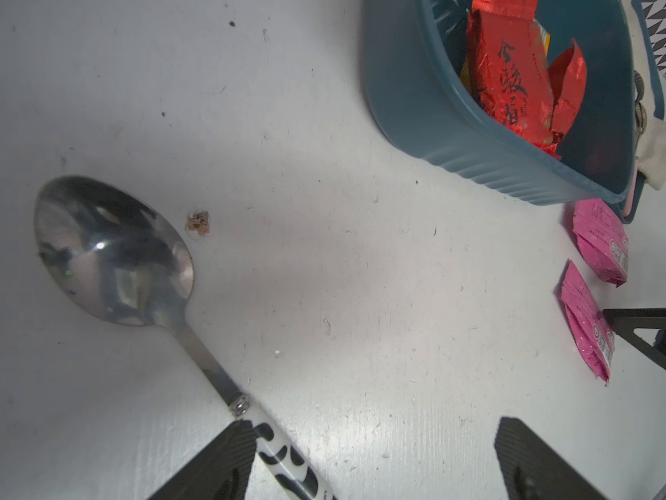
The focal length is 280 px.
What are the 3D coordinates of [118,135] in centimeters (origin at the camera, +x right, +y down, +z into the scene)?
(-8.3, -4.2, 11.6)

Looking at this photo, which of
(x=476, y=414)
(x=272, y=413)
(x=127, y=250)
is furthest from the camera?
(x=476, y=414)

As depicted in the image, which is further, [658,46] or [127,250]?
[658,46]

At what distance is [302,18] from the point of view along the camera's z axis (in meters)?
0.157

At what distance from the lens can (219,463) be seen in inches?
3.04

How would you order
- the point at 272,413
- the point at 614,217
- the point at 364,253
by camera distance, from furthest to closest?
the point at 614,217, the point at 364,253, the point at 272,413

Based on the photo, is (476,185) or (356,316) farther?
(476,185)

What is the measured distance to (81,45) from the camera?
0.112 meters

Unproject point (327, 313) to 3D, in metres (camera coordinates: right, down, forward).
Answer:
(-0.002, 0.033, 0.153)

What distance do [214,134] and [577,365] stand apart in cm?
40.8

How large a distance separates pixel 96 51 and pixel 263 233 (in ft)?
0.292

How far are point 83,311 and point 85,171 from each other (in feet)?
0.159

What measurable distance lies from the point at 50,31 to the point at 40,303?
0.299 ft

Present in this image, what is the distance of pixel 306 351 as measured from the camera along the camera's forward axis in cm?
14.6

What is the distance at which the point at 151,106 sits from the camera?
0.121 metres

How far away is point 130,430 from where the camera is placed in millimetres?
111

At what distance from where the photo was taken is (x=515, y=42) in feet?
0.601

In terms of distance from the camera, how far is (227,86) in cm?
13.6

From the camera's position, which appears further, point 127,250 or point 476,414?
point 476,414

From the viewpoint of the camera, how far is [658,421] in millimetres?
433

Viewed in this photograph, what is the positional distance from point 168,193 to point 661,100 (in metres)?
0.821

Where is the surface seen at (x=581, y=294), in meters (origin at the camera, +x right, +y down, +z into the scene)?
(0.273, 0.046, 0.289)

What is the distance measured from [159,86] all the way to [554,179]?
231 millimetres
